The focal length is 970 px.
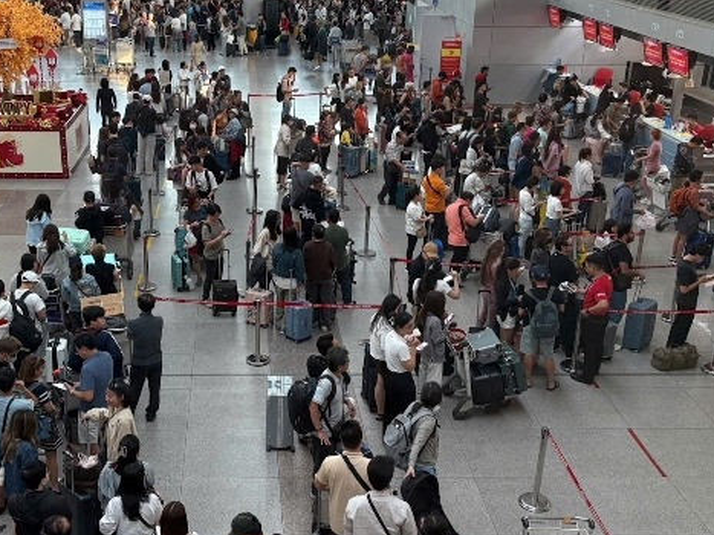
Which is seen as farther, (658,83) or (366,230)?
(658,83)

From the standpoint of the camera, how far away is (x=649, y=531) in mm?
7846

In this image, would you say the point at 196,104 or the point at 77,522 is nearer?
the point at 77,522

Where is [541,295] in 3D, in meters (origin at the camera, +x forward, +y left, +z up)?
(9.64, -1.85, -0.28)

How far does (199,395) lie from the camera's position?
9775mm

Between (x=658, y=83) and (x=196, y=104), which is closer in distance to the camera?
(x=196, y=104)

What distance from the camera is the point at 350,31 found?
33.7 m

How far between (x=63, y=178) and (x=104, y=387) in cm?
1021

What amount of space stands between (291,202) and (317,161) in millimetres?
2480

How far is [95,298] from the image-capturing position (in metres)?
9.46

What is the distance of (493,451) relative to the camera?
8.93m

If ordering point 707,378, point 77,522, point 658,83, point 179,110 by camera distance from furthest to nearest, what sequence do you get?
point 658,83, point 179,110, point 707,378, point 77,522

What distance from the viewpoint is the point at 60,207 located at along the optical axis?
51.3ft

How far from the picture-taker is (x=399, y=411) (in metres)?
8.69

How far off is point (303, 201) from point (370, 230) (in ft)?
8.45

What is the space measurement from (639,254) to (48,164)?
10215mm

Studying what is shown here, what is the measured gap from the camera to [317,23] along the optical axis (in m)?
32.8

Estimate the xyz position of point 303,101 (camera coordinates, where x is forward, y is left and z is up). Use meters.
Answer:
(25.46, 1.40, 4.36)

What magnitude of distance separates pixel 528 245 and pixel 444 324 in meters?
4.07

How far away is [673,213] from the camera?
13650 millimetres

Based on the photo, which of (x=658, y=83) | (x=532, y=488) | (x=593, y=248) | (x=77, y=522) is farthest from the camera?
(x=658, y=83)

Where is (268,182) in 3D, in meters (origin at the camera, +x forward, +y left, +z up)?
(17.36, 1.59, 1.52)

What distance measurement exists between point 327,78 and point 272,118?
633 cm
